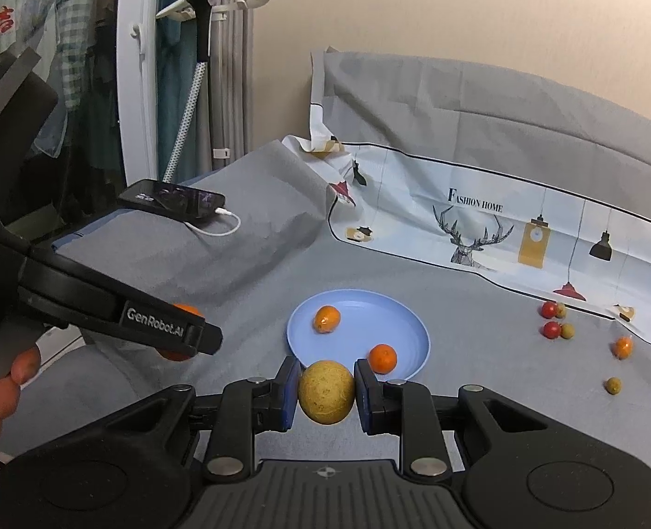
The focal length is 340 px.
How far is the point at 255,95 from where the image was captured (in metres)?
1.070

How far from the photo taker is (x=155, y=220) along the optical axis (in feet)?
1.353

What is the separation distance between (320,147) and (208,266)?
353 mm

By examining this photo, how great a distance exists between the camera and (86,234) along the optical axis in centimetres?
36.1

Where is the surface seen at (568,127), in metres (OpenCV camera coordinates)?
(0.506, -0.296, 0.552)

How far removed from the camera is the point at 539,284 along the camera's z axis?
0.609m

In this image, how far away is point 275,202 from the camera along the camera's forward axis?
55.9 cm

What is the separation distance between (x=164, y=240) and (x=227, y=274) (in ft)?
0.358

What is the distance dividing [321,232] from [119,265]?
0.417m

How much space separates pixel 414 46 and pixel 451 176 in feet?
1.321

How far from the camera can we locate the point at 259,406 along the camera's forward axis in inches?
3.59

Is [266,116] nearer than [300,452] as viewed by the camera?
No

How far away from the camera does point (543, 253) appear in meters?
0.650

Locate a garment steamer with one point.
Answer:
[203, 29]

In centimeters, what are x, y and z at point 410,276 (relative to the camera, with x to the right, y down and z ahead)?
(15.6, 2.1, 62.2)

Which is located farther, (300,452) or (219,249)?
(219,249)

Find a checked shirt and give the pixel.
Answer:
(71, 34)

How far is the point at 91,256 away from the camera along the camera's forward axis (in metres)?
0.332

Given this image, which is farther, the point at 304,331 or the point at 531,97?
the point at 531,97
